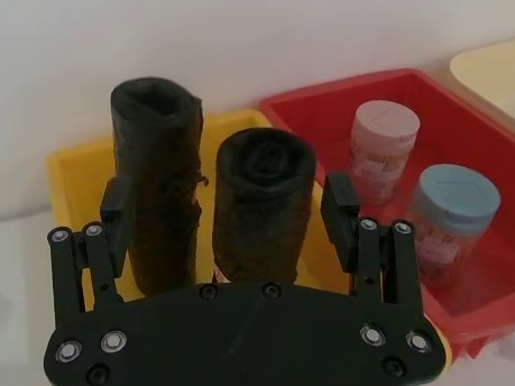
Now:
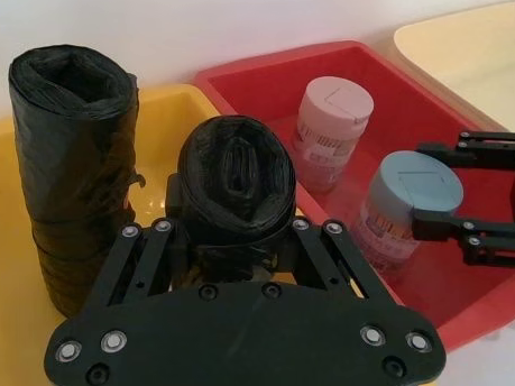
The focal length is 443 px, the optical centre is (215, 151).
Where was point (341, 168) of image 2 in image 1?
[392, 183]
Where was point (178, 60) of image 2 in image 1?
[244, 89]
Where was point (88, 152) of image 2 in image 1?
[163, 152]
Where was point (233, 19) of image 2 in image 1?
[291, 53]
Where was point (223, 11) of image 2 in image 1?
[281, 47]
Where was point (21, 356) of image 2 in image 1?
hidden
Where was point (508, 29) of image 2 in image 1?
out of view
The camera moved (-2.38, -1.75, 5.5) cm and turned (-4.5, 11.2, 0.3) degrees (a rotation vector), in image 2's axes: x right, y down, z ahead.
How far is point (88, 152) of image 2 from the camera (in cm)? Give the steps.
Match in image 1: (163, 152)
Lens distortion: small
With the camera's turn undone = (163, 152) rotated by (4.5, -11.2, -0.3) degrees = (72, 117)
Parallax in y = 117 - 152 = -35 px
Pixels from centre = 117 - 151 = -34 px
Depth = (focal length × move down - pixels from centre × move ahead) / parallax = (443 × (-1.75) - (-34) × 5.5) / (-35) = (-775.25 - (-187)) / (-35) = -588.25 / (-35) = 16.8 cm
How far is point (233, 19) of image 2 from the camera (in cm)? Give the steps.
Match in image 1: (291, 53)
Lens distortion: small
With the camera's turn undone = (291, 53) rotated by (4.5, -11.2, -0.3) degrees = (204, 17)
Parallax in x = 204 - 233 = -29 px
Pixels from centre = 204 - 215 = -11 px
Depth = (focal length × move right - pixels from centre × move ahead) / parallax = (443 × (-2.38) - (-11) × 5.5) / (-29) = (-1054.34 - (-60.5)) / (-29) = -993.84 / (-29) = 34.3 cm
